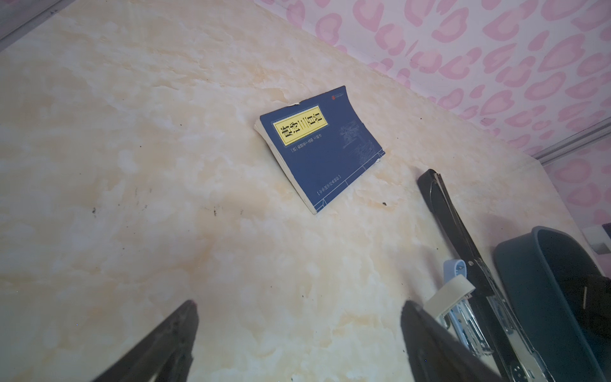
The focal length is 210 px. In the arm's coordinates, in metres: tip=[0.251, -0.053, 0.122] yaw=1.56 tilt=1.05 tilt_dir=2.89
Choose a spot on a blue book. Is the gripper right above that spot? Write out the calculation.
Blue book: pixel (323, 146)
Spot straight below the gripper: (243, 320)
Gap right in the image ≈ 0.084 m
Gap up in the image ≈ 0.198 m
Image right, in the arm's axes = (cos(yaw), sin(yaw)) = (cos(1.56), sin(1.56)) = (0.011, 1.000)
Image up, in the arm's axes = (-sin(yaw), cos(yaw)) = (-1.000, 0.011)
Move = gap right × image right + gap up × image up = 0.084 × (0.011, 1.000) + 0.198 × (-1.000, 0.011) = (-0.197, 0.086) m
Goal = tip + move = (0.251, -0.053) + (-0.197, 0.086) = (0.054, 0.033) m
Length of the move = √((-0.197)² + 0.086²) = 0.215 m
Lined up (within 0.02 m)? 0.215 ≥ 0.02, so no
